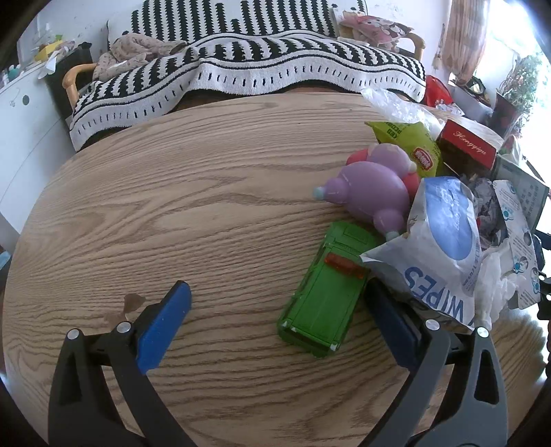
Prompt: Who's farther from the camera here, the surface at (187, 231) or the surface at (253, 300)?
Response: the surface at (187, 231)

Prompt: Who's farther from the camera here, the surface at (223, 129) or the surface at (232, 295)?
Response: the surface at (223, 129)

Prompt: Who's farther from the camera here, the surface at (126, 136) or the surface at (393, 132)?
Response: the surface at (126, 136)

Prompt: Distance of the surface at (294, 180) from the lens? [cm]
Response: around 16.9 cm

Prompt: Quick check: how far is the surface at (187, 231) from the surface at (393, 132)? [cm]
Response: around 18.3 cm

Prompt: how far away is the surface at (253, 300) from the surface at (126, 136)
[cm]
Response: around 30.1 cm

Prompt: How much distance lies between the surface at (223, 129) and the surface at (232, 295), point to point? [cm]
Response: around 18.6 cm

